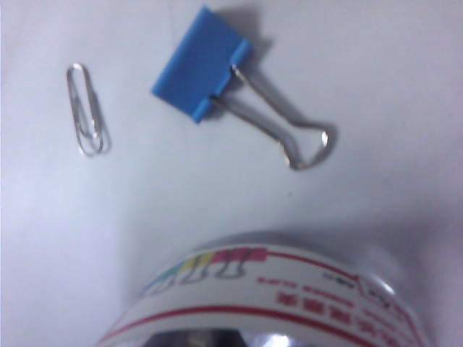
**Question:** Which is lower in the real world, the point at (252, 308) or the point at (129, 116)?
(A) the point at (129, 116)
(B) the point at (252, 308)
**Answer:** (A) the point at (129, 116)

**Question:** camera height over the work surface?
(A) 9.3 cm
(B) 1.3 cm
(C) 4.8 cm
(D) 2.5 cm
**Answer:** (A) 9.3 cm

